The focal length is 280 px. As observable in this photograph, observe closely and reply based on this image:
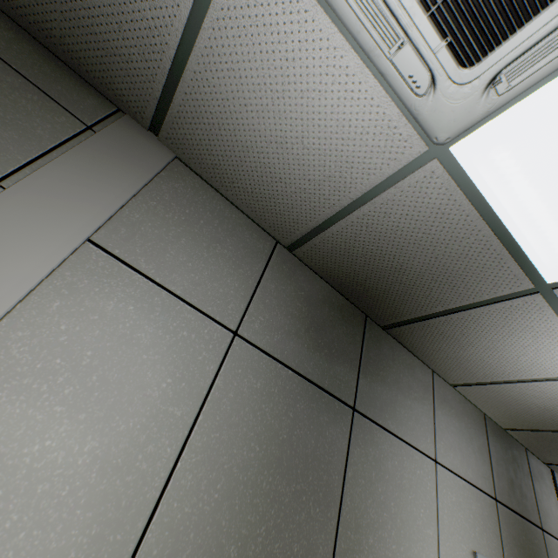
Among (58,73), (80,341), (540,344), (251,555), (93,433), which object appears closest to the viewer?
(93,433)

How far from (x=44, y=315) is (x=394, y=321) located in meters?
2.01

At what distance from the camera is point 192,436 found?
1137 mm

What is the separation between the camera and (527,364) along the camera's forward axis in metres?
1.97

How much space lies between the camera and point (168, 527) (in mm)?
991

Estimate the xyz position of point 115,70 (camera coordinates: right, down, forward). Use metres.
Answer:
(-0.75, -0.96, 1.29)

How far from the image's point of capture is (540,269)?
1.39 metres

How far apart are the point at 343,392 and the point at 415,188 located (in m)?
1.22

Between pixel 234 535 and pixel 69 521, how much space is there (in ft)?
1.96

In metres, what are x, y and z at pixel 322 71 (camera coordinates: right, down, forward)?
(0.16, -0.78, 1.05)

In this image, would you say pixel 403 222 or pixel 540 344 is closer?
pixel 403 222

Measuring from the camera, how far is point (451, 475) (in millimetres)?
2094

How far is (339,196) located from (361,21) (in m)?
0.67

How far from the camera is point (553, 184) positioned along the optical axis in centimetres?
110

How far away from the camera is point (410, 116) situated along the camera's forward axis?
1.09m

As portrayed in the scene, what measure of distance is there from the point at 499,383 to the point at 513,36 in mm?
2407

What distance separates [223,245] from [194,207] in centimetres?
26

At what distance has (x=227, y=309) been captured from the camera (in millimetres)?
1435

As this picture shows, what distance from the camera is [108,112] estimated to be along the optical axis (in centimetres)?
141

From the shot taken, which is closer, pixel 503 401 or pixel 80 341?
pixel 80 341

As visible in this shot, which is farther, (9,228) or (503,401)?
(503,401)

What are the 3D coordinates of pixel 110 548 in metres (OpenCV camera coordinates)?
(-0.54, 0.86, 0.89)

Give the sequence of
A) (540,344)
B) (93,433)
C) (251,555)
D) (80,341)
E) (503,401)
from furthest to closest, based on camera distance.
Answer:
(503,401) → (540,344) → (251,555) → (80,341) → (93,433)
